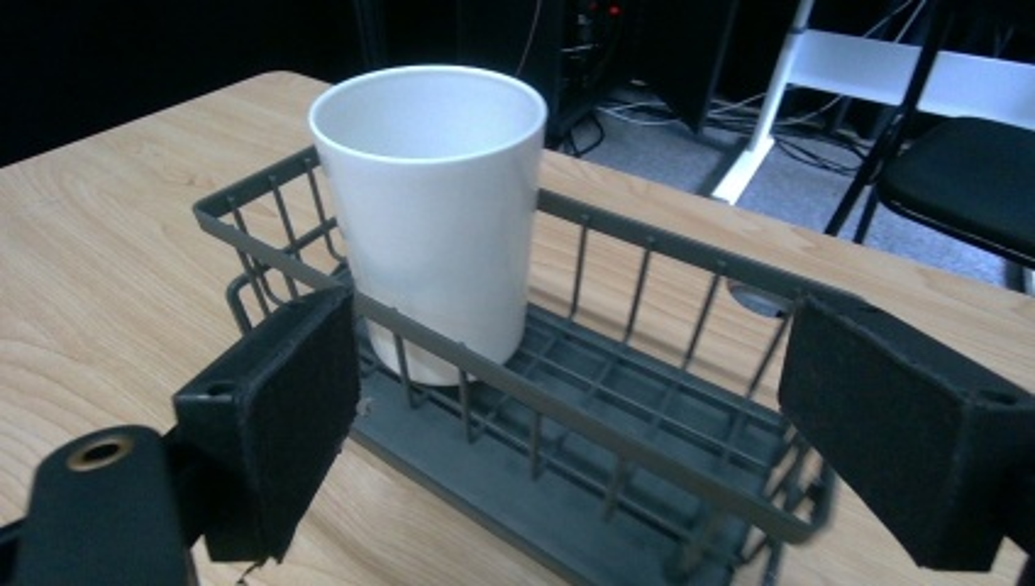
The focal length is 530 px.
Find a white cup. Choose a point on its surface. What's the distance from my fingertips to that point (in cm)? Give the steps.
Where the fingertips would meet: pixel (558, 323), depth ≈ 11.2 cm
White cup: pixel (428, 128), depth ≈ 20.1 cm
Forward = object depth - fingertip depth = 20.1 - 11.2 = 8.9 cm
Right of the fingertips ≈ -4.2 cm
Down from the fingertips ≈ -6.9 cm
Distance = √(forward² + right² + down²) = √(8.9² + (-4.2)² + (-6.9)²) = 12.0 cm
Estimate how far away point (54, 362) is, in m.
0.28
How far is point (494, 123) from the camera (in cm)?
19.7
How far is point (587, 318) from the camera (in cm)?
30.5
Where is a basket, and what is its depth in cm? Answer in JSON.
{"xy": [613, 445], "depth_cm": 13.8}
